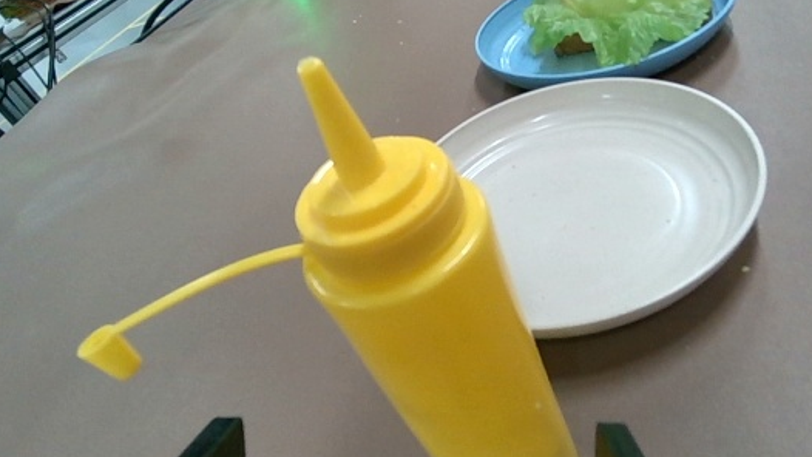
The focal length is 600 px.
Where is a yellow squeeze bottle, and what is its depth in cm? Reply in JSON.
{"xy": [405, 269], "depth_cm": 12.8}
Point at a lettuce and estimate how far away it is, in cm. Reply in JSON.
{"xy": [621, 5], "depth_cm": 43.5}
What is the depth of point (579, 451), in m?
0.231
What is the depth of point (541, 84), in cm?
41.2
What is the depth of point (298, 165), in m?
0.474
